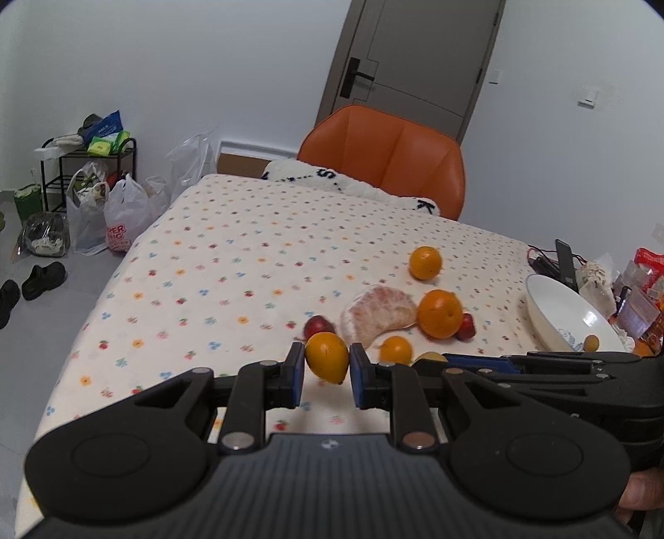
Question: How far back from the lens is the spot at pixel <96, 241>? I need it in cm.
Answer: 122.1 centimetres.

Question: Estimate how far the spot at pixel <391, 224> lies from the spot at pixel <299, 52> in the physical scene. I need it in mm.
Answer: 1386 millimetres.

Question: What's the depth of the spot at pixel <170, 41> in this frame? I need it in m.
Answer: 1.107 metres.

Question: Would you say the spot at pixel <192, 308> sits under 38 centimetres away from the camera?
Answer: Yes.

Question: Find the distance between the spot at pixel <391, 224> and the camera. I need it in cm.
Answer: 46.5 centimetres.

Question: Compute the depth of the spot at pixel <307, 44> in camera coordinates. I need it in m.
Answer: 1.268 metres.

